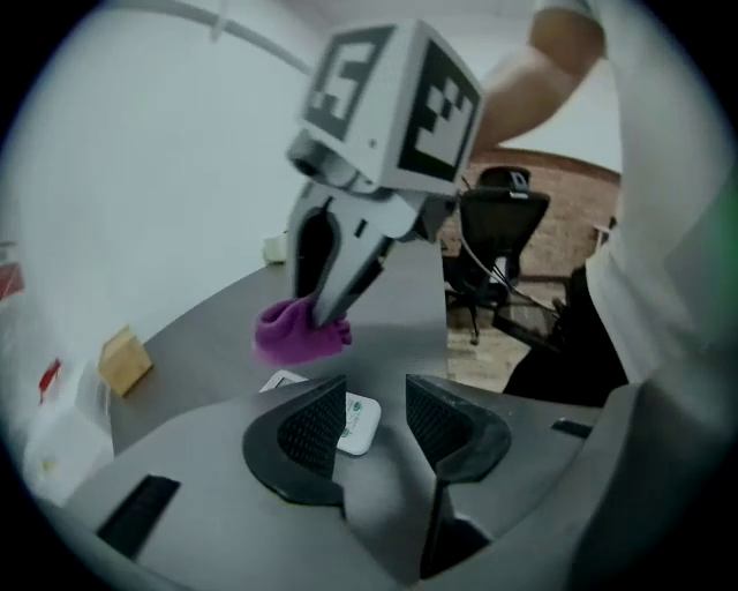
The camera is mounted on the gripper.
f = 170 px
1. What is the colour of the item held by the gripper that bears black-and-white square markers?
The item held by that gripper is purple.
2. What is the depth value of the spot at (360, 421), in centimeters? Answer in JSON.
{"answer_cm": 12.8}
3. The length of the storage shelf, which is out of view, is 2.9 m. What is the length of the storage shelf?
The length of the storage shelf is 2.9 m.
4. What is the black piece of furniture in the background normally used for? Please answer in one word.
Sitting
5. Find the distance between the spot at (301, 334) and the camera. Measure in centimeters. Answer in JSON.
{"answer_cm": 13.0}
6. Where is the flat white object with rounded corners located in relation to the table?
The flat white object is on the table.
